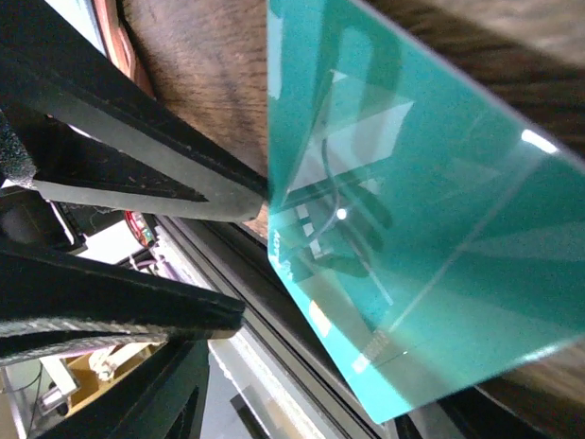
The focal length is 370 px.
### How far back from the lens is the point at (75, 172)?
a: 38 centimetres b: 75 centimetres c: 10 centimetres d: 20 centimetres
c: 10 centimetres

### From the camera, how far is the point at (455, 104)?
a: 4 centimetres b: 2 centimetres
a: 4 centimetres

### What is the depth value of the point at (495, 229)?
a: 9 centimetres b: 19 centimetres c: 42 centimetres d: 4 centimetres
d: 4 centimetres

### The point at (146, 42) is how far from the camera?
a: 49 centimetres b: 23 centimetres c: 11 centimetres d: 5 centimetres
c: 11 centimetres

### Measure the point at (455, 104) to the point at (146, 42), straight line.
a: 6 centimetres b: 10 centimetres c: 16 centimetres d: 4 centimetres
b: 10 centimetres

